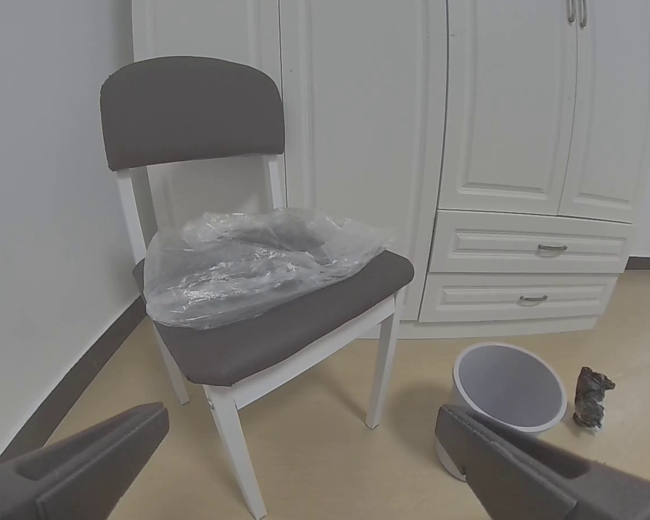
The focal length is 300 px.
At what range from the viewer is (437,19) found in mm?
566

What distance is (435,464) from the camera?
1.847ft

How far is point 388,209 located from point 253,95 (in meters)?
0.433

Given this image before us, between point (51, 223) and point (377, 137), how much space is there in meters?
0.881

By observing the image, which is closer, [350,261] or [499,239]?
[350,261]

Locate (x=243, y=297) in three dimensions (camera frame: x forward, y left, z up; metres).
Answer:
(0.299, 0.084, -0.039)

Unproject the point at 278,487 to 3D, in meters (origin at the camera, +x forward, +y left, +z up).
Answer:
(0.515, 0.089, -0.472)

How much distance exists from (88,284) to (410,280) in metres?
0.901

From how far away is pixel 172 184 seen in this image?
742mm

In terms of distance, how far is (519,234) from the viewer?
78.2 centimetres

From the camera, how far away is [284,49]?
23.90 inches

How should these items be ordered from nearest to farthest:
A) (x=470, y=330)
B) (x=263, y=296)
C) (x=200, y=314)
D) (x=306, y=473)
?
(x=200, y=314) < (x=263, y=296) < (x=306, y=473) < (x=470, y=330)

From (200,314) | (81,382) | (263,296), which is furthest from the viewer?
(81,382)

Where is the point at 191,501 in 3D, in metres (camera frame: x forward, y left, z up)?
(0.458, 0.261, -0.493)

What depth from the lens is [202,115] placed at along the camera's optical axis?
1.677 feet

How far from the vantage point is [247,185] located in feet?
2.445

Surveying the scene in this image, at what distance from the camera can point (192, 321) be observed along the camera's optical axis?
264 mm

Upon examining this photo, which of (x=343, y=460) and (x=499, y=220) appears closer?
(x=343, y=460)

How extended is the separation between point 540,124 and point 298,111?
64.4 cm

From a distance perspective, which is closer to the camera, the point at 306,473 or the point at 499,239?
the point at 306,473

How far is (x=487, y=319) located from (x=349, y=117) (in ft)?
2.498

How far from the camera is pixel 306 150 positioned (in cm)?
71.1
